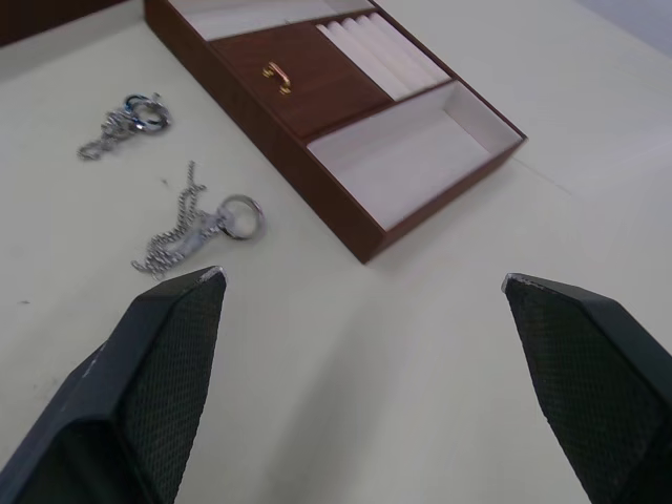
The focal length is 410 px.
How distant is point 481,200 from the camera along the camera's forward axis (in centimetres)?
26.0

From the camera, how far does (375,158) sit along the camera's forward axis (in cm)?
24.7

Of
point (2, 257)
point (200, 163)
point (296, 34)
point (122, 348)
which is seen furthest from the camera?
point (296, 34)

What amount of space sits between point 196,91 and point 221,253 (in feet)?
0.346

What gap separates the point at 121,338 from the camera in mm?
64

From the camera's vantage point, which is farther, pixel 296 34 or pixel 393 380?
pixel 296 34

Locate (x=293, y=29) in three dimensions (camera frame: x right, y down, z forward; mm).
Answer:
(-29, -146, 272)

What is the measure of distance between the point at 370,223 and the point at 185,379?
5.10 inches

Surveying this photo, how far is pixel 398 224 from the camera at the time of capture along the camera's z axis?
0.197 metres

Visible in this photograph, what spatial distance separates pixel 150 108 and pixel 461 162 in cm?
19.1

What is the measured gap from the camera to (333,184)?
0.642ft

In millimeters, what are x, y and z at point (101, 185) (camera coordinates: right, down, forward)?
(-105, -28, 181)

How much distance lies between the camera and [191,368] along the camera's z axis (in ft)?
0.255

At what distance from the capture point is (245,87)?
0.210 meters

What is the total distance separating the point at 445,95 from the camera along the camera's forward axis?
292 mm

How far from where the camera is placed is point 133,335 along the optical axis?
0.211 ft

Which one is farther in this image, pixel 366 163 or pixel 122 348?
pixel 366 163

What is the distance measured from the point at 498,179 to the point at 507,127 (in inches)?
1.59

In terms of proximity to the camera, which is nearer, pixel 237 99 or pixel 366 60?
pixel 237 99

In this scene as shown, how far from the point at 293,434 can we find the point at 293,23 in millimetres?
254

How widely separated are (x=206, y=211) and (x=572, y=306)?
15.8cm

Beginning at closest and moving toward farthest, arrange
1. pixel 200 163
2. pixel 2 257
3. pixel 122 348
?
pixel 122 348 < pixel 2 257 < pixel 200 163

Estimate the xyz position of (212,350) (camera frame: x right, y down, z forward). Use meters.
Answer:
(-0.029, 0.023, 0.095)
